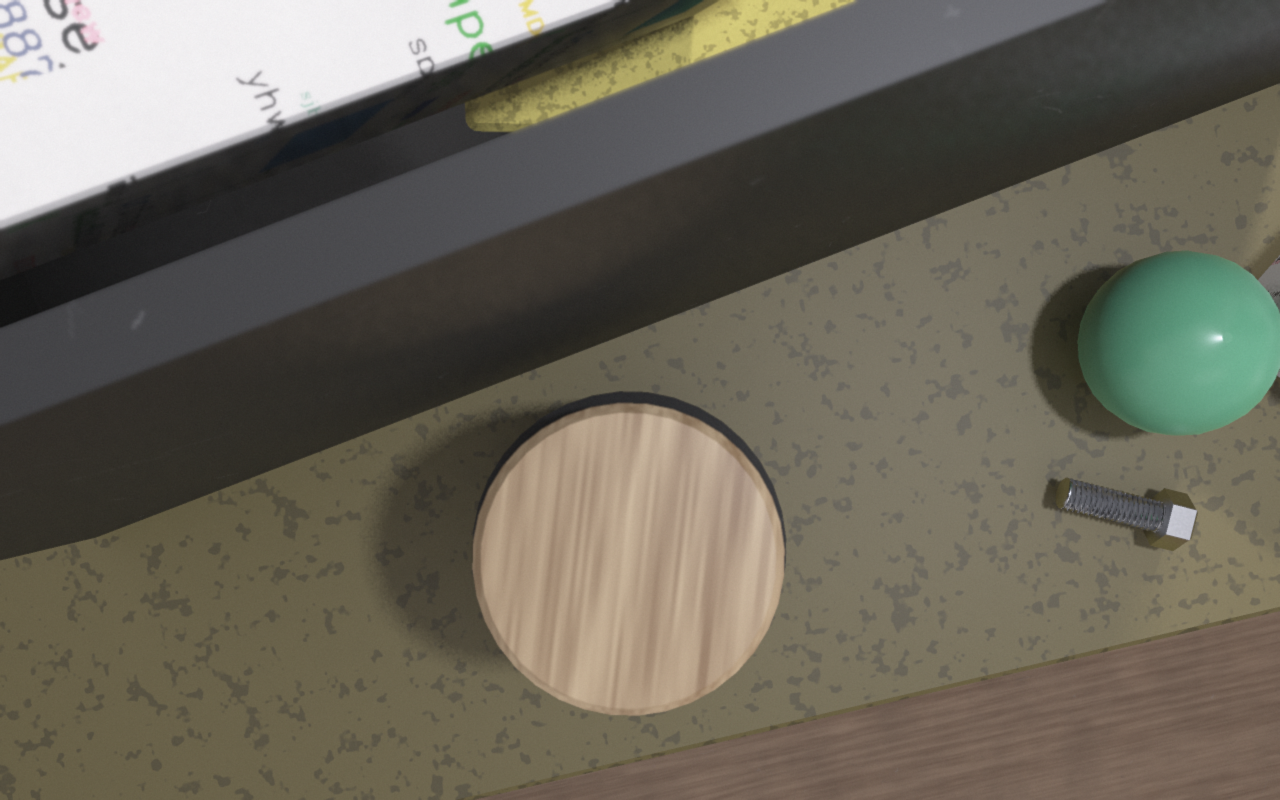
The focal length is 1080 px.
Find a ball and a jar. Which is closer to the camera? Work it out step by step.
Ball: pixel (1180, 343), depth ~ 28.6 cm
Jar: pixel (628, 553), depth ~ 22.5 cm
Compare the depths: 22.5 < 28.6
Closer to the camera: jar
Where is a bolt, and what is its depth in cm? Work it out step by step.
Location: (1151, 515)
Edge pixels: (1057, 491), (1194, 525)
Size in the image = sqrt((1194 - 1057)**2 + (525 - 491)**2) = 141 px
True size ~ 4.0 cm
Distance = focal length * true size / size in the image = 1080 * 4.0 / 141 = 30.6 cm
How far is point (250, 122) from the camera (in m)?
0.145
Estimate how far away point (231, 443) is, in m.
0.219
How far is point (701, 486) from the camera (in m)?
0.225
